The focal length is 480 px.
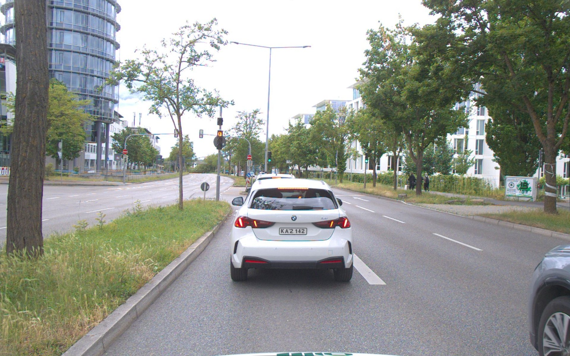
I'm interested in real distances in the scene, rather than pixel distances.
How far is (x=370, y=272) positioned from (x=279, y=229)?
81.7 inches

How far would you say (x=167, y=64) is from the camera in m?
13.9

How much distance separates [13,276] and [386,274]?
16.8 feet

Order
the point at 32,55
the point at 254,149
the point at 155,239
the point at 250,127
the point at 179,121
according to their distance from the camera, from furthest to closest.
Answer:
the point at 250,127 > the point at 254,149 > the point at 179,121 > the point at 155,239 > the point at 32,55

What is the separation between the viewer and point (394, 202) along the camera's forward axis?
1097 inches

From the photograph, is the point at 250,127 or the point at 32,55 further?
the point at 250,127

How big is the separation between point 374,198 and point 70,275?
93.3 feet

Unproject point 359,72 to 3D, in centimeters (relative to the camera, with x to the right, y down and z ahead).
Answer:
(463, -656, 3204)

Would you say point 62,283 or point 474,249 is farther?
point 474,249

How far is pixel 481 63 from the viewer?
1931cm

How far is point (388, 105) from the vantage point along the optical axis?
1320 inches

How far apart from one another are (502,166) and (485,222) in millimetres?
18973

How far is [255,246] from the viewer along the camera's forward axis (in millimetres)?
6476

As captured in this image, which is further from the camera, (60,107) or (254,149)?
(254,149)

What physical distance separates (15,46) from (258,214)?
3.75m

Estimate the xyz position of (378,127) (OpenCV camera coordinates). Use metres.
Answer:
(7.36, -3.81, 39.85)

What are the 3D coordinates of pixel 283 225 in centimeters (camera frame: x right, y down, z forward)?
(-9, 66, 650)

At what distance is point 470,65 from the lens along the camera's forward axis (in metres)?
19.2

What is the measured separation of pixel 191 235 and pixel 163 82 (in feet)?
20.1

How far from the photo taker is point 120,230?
422 inches

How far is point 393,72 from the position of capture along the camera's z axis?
103 feet

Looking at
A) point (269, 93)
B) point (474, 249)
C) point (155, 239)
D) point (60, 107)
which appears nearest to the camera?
point (155, 239)

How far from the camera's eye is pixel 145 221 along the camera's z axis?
13.0 meters
